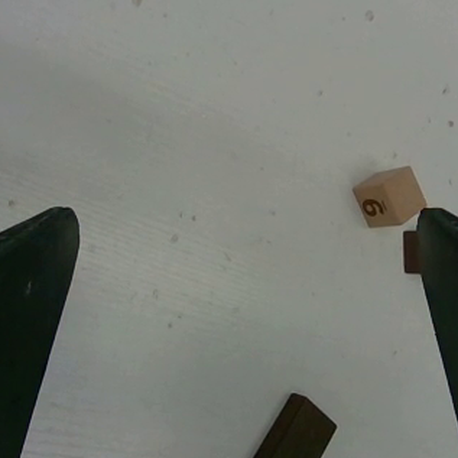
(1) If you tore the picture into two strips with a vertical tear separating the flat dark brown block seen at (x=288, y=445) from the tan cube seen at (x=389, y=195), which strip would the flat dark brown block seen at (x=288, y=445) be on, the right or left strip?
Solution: Left
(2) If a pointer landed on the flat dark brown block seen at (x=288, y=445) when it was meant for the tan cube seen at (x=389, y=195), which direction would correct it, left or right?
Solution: Right
